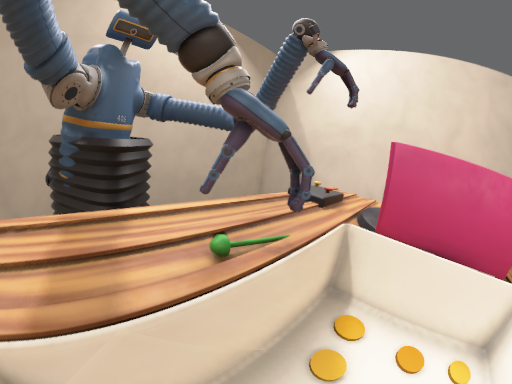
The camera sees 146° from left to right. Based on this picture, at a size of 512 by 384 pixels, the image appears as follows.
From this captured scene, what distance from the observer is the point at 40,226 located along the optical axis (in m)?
0.21

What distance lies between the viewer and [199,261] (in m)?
0.28

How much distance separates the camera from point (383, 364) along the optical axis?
10.8 centimetres

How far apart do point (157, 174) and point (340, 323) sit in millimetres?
2207

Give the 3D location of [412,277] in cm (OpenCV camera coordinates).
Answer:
(17.3, 9.4, 16.0)

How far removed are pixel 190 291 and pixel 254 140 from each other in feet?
9.45

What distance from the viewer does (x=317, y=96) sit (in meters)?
2.46

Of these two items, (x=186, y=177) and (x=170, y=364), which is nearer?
(x=170, y=364)

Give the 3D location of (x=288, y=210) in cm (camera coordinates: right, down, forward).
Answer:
(9.2, 5.3, 56.5)

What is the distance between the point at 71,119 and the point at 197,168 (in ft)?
6.38

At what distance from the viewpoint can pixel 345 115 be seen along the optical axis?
223.3 centimetres

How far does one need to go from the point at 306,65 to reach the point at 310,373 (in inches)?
126.67

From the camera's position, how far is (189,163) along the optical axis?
227.2 cm

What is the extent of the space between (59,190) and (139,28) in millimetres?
645

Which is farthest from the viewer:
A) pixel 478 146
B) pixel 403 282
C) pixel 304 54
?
pixel 478 146

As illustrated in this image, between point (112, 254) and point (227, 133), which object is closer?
point (112, 254)

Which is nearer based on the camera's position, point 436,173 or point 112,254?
point 112,254

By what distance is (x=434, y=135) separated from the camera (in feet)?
4.95

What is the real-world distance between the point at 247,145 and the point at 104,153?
2.47 m

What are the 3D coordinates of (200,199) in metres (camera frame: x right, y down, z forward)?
(-0.717, 0.097, 2.529)

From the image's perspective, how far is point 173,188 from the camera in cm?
220.3

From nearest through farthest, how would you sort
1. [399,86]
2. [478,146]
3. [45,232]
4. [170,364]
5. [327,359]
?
[170,364]
[327,359]
[45,232]
[478,146]
[399,86]

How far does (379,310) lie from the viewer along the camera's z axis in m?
0.18
